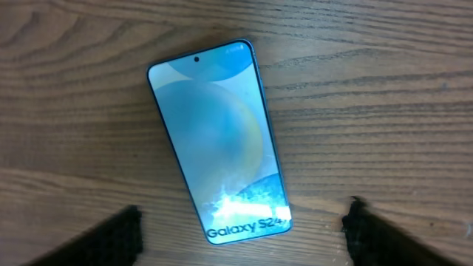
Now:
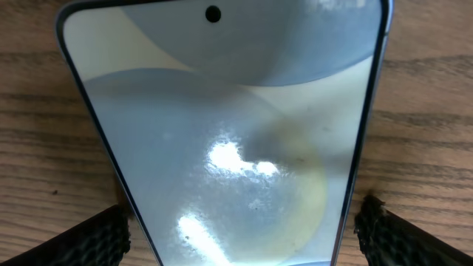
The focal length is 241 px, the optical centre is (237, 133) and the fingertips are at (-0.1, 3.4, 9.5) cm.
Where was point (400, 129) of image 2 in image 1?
[285, 93]
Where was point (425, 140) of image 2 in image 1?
[298, 96]
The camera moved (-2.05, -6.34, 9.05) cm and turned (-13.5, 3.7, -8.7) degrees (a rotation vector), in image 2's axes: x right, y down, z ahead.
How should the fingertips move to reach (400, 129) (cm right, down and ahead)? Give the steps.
Same point in image 1: (285, 93)
Lens distortion: small
With the camera's turn undone = (285, 93) rotated by (13.5, -3.7, 8.7) degrees = (282, 39)
Shift in x = 282 − 400 = -118 px
Pixels from centre = 282 − 237 = 45 px
Depth = (focal length × move right − pixels from centre × move ahead) ÷ shift = (241 × (-2.05) − 45 × 9.05) ÷ (-118) = (-494.05 − 407.25) ÷ (-118) = -901.3 ÷ (-118) = 7.6 cm
Right of the camera = (x − centre x) × depth ÷ focal length = (400 − 237) × 7.6 ÷ 241 = 5.1 cm
Down from the camera = (y − centre y) × depth ÷ focal length = (129 − 133) × 7.6 ÷ 241 = -0.1 cm
From the fingertips = (right, down, depth) − fingertips = (5.1, -0.1, 7.6) − (-0.1, 3.4, 9.5) = (5.2, -3.5, -1.9) cm
Is that point where the fingertips would close? no
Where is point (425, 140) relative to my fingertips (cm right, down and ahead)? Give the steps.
Same point in image 1: (298, 96)
Lens distortion: small
With the camera's turn undone = (298, 96) rotated by (13.5, -3.7, 8.7) degrees = (294, 45)
Shift in x = 294 − 425 = -131 px
Pixels from centre = 294 − 237 = 57 px
Depth = (focal length × move right − pixels from centre × move ahead) ÷ shift = (241 × (-2.05) − 57 × 9.05) ÷ (-131) = (-494.05 − 515.85) ÷ (-131) = -1009.9 ÷ (-131) = 7.7 cm
Right of the camera = (x − centre x) × depth ÷ focal length = (425 − 237) × 7.7 ÷ 241 = 6.0 cm
Down from the camera = (y − centre y) × depth ÷ focal length = (140 − 133) × 7.7 ÷ 241 = 0.2 cm
From the fingertips = (right, down, depth) − fingertips = (6.0, 0.2, 7.7) − (-0.1, 3.4, 9.5) = (6.1, -3.2, -1.8) cm
Is that point where the fingertips would close? no
